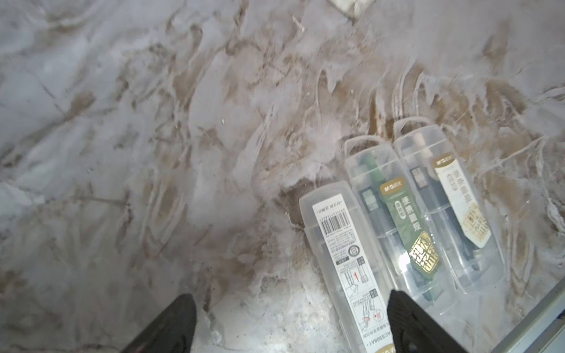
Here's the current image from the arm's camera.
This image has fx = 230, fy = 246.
How far does the spot at (363, 252) sit from the spot at (17, 74) (inches)? Tell me briefly. Estimated: 11.4 in.
camera to the spot at (200, 68) distance pls
I need it in inches. Tell me briefly. 7.9 in.
the spot at (254, 133) further than 4 in from cam yep
Is distance camera to the spot at (17, 74) smaller than 4.7 in? nope
What distance separates the spot at (281, 81) from the spot at (200, 68) (inches)? Tell me briefly. Estimated: 2.7 in.
Give me the range from the camera to the spot at (416, 149). I need it in inches. Tell me briefly. Its depth is about 7.3 in.
